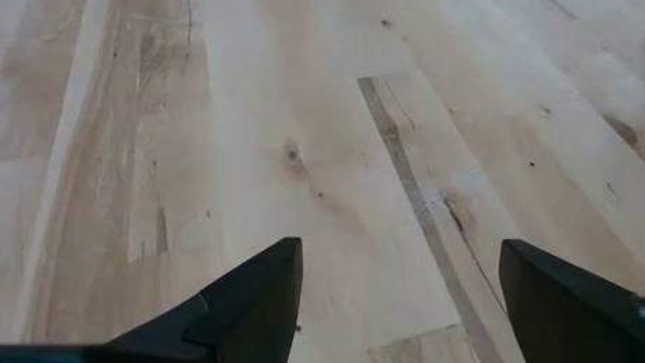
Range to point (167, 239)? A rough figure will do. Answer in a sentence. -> The range from the camera to point (167, 239) is 215 millimetres.
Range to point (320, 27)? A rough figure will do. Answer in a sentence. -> The range from the camera to point (320, 27) is 324 millimetres.
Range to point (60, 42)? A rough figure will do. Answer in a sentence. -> The range from the camera to point (60, 42) is 328 millimetres.
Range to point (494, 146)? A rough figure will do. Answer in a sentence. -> The range from the camera to point (494, 146) is 239 millimetres.
